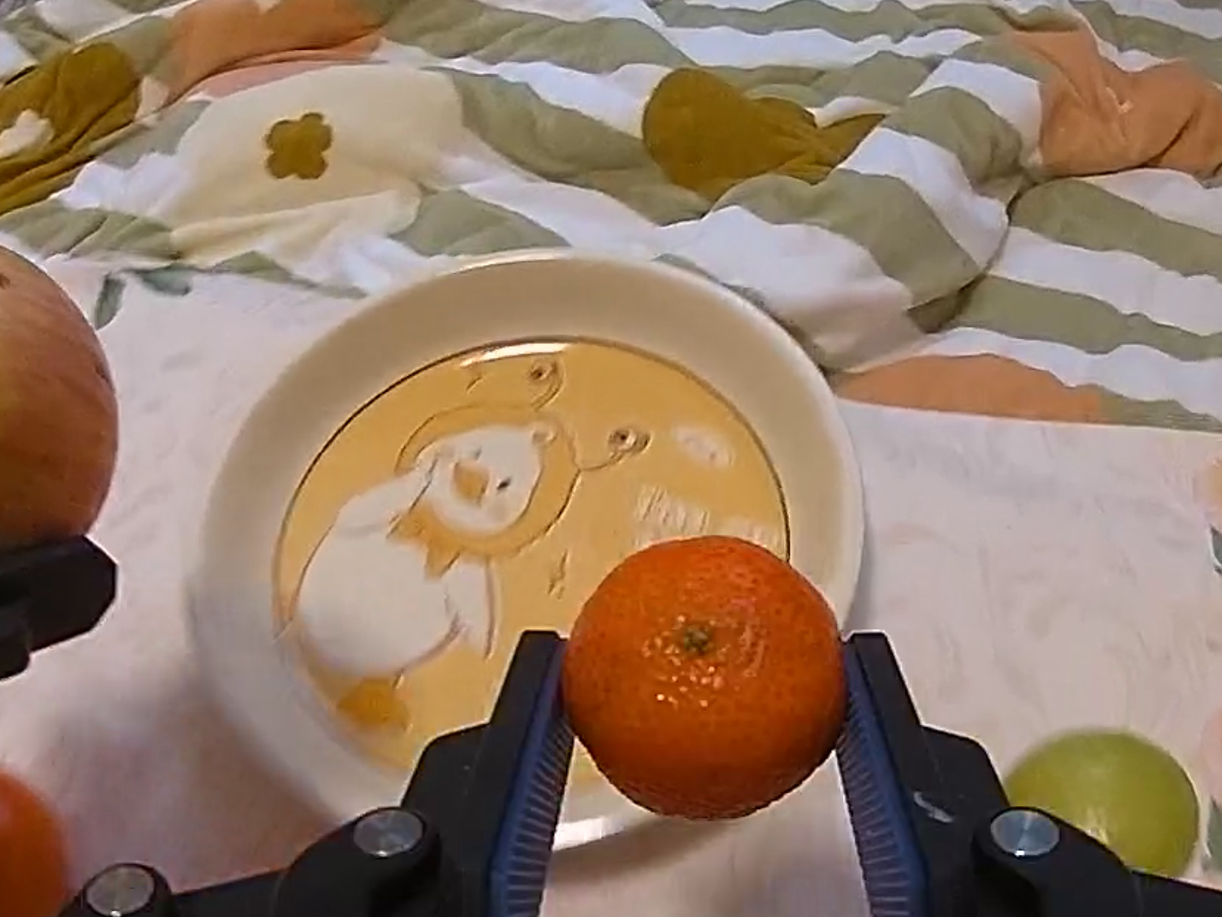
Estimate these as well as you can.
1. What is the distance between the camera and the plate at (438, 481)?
approximately 28.9 cm
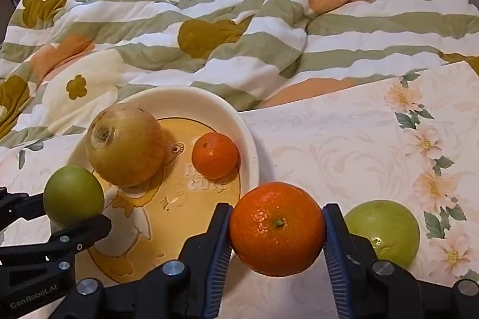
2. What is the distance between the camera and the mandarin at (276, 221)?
approximately 9.9 cm
